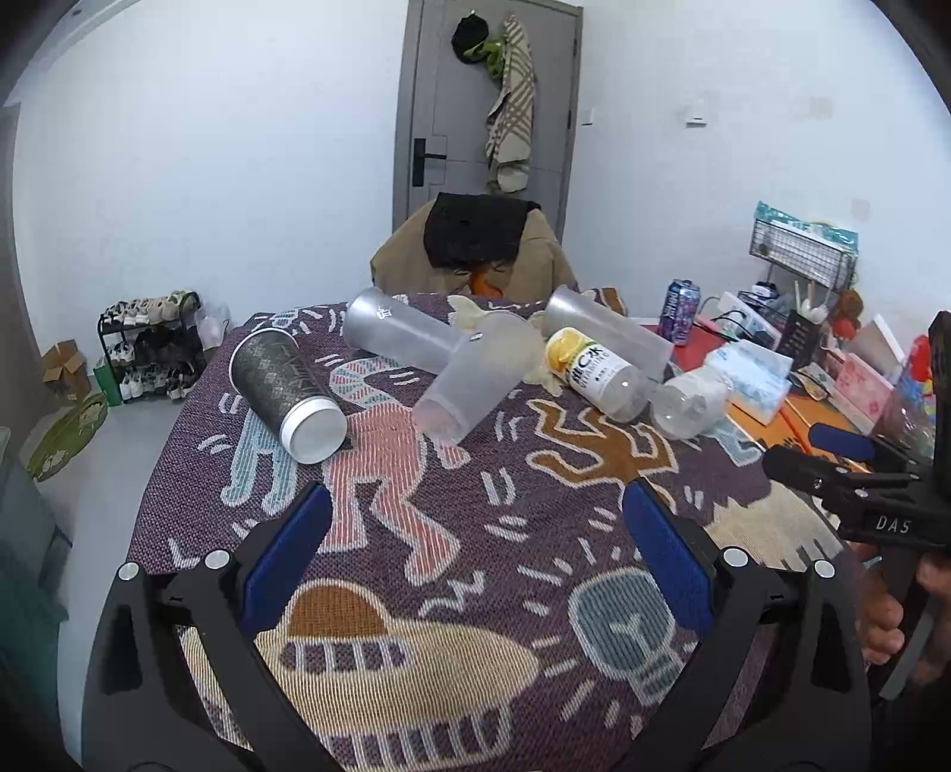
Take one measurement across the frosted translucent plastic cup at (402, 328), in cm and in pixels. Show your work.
Physical size ~ 6.9 cm
Endpoints: (389, 357), (413, 308)
Size in the image = sqrt((413 - 389)**2 + (357 - 308)**2) = 55 px
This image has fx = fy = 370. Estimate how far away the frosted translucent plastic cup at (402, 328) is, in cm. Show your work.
Depth = focal length * physical size / size in the image = 370 * 6.9 / 55 = 46.4 cm
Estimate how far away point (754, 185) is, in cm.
71.9
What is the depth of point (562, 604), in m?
0.213
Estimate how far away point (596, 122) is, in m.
1.346
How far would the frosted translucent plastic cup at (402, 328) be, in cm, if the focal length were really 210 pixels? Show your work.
Depth = focal length * physical size / size in the image = 210 * 6.9 / 55 = 26.3 cm
